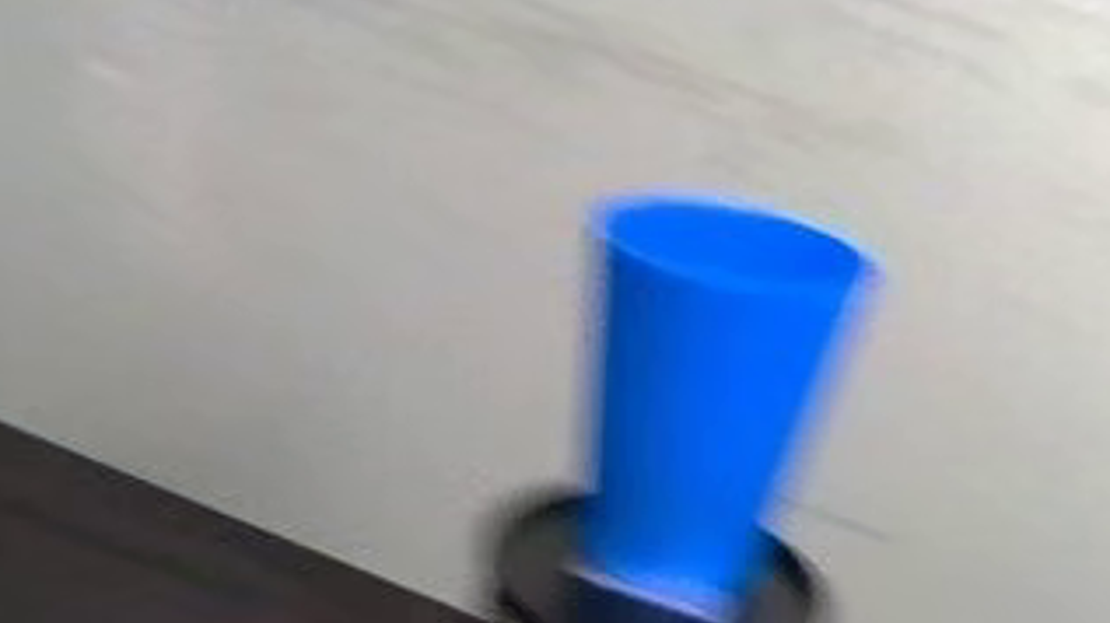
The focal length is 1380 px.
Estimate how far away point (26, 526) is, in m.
0.492
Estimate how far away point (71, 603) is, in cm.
45.3
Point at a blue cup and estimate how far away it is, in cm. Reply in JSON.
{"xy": [730, 302], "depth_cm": 28.7}
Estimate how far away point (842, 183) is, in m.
0.634
